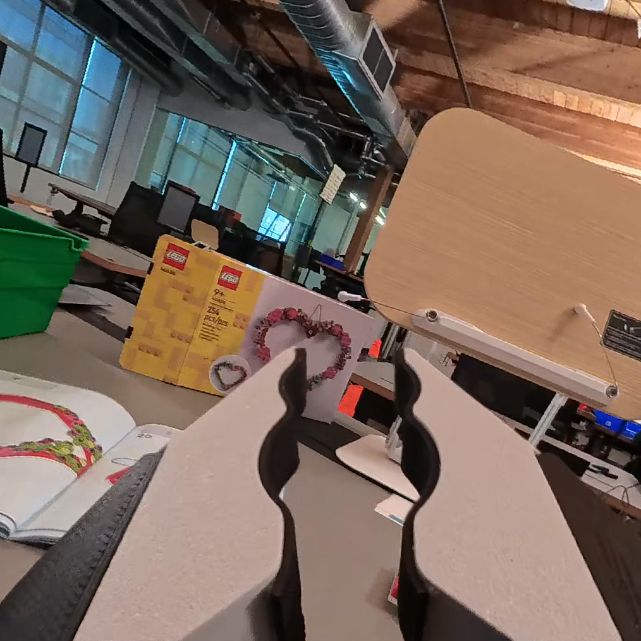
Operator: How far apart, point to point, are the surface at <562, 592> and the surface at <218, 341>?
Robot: 49.9 cm
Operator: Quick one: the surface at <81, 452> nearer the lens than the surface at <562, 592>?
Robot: no
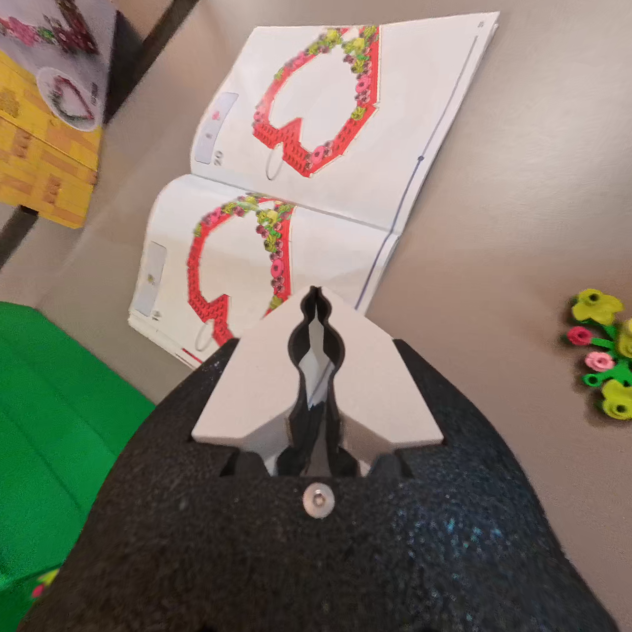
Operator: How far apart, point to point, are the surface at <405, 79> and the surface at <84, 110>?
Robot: 28.5 cm
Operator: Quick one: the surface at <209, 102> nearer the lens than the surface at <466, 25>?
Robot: no
